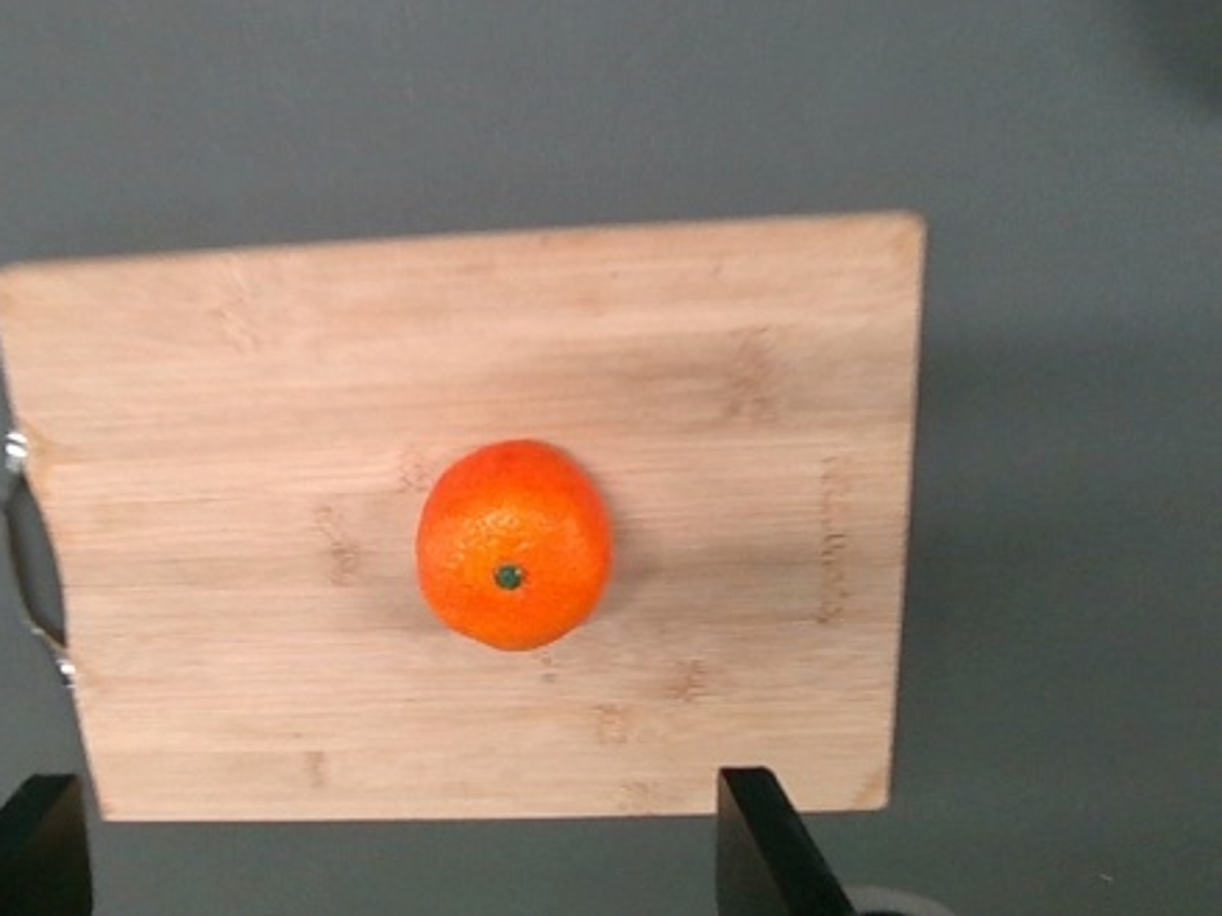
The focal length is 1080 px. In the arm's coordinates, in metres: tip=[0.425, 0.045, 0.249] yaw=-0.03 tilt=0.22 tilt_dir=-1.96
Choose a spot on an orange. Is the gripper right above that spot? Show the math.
Orange: at (510, 533)
Going straight down, the gripper lands at: (495, 412)
Offset right in the image ≈ 0.008 m
Offset up in the image ≈ -0.026 m
Image right, in the arm's axes = (cos(yaw), sin(yaw)) = (cos(-0.03), sin(-0.03)) = (1.000, -0.030)
Image up, in the arm's axes = (-sin(yaw), cos(yaw)) = (0.030, 1.000)
Move = offset right × image right + offset up × image up = 0.008 × (1.000, -0.030) + (-0.026) × (0.030, 1.000) = (0.007, -0.026) m
Target = tip + move = (0.425, 0.045) + (0.007, -0.026) = (0.432, 0.019) m
Distance to move = √(0.007² + (-0.026)²) = 0.027 m
Lined up (within 0.02 m)? 0.027 ≥ 0.02, so no
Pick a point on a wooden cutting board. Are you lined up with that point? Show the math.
Wooden cutting board: at (237, 419)
Going straight down, the gripper lands at: (495, 412)
Offset right in the image ≈ -0.097 m
Offset up in the image ≈ -0.003 m
Image right, in the arm's axes = (cos(yaw), sin(yaw)) = (cos(-0.03), sin(-0.03)) = (1.000, -0.030)
Image up, in the arm's axes = (-sin(yaw), cos(yaw)) = (0.030, 1.000)
Move = offset right × image right + offset up × image up = -0.097 × (1.000, -0.030) + (-0.003) × (0.030, 1.000) = (-0.097, 0.000) m
Target = tip + move = (0.425, 0.045) + (-0.097, 0.000) = (0.328, 0.045) m
Distance to move = √((-0.097)² + 0.000²) = 0.097 m
Lined up (within 0.02 m)? 0.097 ≥ 0.02, so no
